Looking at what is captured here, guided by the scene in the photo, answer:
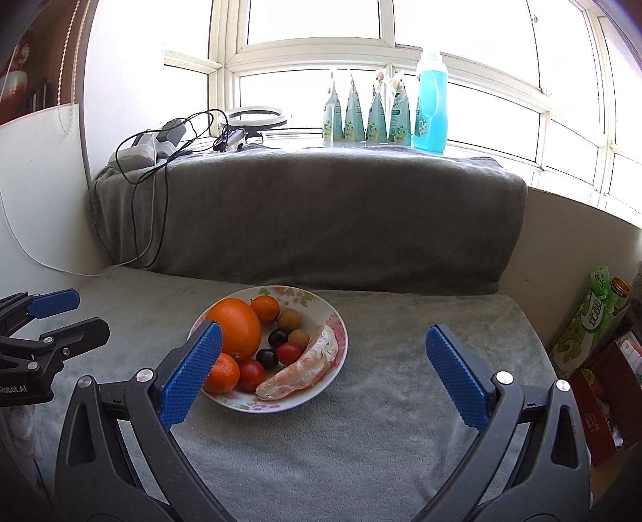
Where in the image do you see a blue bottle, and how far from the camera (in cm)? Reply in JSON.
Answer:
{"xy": [431, 109], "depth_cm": 50.1}

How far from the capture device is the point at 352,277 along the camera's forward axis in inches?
14.83

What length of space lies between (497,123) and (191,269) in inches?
53.28

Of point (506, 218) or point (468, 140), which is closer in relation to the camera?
point (506, 218)

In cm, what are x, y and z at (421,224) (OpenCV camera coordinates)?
(13.9, -4.1, 32.6)

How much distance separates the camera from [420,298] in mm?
345

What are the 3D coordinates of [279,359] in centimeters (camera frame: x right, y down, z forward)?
(-4.5, 11.1, 23.9)

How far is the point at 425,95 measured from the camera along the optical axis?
50.3 cm

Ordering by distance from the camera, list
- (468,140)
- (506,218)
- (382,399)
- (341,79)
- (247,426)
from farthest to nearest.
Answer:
1. (468,140)
2. (341,79)
3. (506,218)
4. (382,399)
5. (247,426)

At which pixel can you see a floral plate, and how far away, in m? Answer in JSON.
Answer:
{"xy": [339, 327], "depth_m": 0.265}

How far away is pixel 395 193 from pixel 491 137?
1049mm

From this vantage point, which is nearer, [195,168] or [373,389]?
[373,389]

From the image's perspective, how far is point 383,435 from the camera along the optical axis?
0.175 metres

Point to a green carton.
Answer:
(590, 321)

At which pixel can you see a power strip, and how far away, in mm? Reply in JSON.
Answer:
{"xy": [161, 149], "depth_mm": 381}

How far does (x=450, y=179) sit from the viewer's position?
292 millimetres

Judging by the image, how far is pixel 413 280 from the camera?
1.202 ft

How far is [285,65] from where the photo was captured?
0.827 m

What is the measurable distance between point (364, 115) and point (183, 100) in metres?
0.680

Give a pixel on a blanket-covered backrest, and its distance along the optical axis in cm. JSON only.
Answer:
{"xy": [321, 217], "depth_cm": 34.1}

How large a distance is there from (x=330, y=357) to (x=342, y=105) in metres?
0.653

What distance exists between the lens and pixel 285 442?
17.2cm
